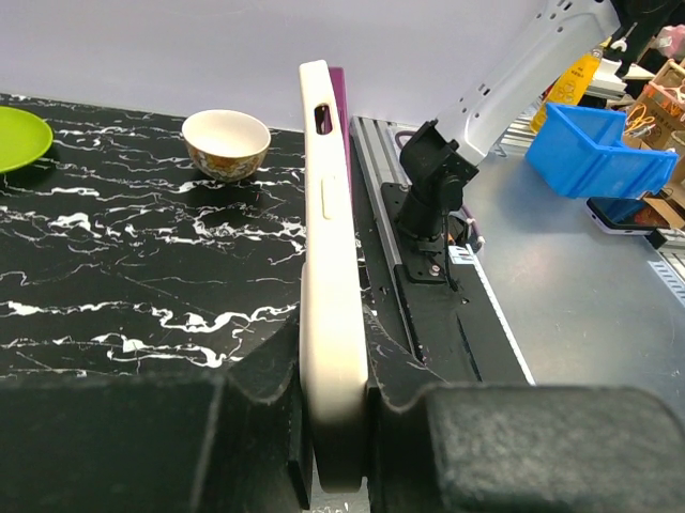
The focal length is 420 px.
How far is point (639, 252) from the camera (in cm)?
71.4
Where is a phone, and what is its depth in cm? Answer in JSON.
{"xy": [622, 216], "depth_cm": 75.4}
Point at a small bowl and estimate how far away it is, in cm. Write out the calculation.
Position in the image: (227, 141)
Endpoints: (186, 146), (268, 146)
Span in pixels = 268 - 186 = 82 px
Actual span ≈ 10.9 cm
Depth = focal length * actual span / span in pixels = 420 * 10.9 / 82 = 55.8 cm
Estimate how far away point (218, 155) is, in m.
0.521
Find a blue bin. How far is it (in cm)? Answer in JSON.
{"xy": [579, 154], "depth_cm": 72.7}
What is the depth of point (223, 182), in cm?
58.4
